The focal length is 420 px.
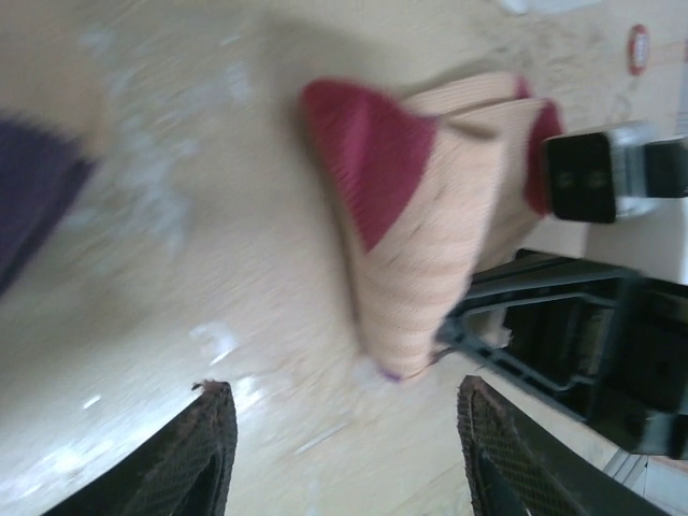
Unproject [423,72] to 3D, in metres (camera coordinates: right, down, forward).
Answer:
(0.035, -0.078, 0.177)

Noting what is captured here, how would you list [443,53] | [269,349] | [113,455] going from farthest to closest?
[443,53], [269,349], [113,455]

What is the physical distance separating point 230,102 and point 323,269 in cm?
6.4

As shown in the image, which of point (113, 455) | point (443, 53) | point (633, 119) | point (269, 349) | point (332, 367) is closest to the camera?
point (113, 455)

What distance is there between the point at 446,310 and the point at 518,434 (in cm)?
8.7

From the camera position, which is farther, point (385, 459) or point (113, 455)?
point (385, 459)

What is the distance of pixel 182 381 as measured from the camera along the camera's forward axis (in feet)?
0.405

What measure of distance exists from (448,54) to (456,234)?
10.0 cm

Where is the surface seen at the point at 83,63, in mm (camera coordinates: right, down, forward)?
(-60, -45, 98)

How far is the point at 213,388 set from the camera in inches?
3.46

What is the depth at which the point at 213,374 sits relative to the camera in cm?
13.0

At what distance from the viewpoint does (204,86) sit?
117mm

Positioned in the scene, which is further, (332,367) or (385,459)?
(385,459)

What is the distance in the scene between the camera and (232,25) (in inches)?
4.74

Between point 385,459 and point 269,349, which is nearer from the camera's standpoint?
point 269,349

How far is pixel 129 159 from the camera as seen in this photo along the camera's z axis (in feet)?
0.351

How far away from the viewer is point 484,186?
131mm

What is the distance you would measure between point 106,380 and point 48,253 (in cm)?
3.6

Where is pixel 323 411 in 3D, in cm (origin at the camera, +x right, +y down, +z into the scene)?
(-0.6, 6.1, 16.3)

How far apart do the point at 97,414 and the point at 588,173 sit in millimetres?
209

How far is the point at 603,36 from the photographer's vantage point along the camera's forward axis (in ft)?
0.995

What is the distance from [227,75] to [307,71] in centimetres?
3.0

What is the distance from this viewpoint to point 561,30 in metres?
0.258
